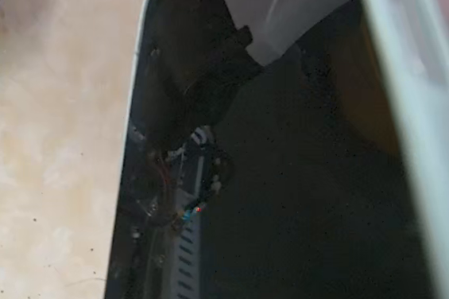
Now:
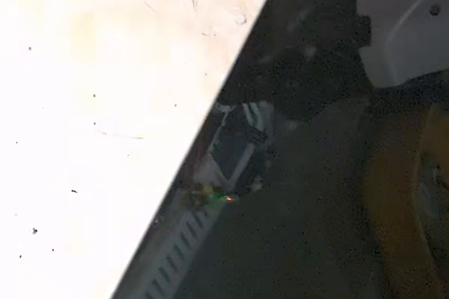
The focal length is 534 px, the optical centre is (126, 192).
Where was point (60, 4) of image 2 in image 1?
[58, 182]
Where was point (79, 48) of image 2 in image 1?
[76, 214]
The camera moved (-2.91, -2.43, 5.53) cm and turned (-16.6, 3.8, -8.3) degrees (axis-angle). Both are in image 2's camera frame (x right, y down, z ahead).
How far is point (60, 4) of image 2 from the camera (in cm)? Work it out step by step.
Match in image 1: (58, 182)
Lens distortion: small, but non-square pixels can throw off triangulation
Depth: about 34.7 cm
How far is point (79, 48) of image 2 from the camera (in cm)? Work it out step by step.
Match in image 1: (76, 214)
Lens distortion: small, but non-square pixels can throw off triangulation
Depth: about 34.4 cm
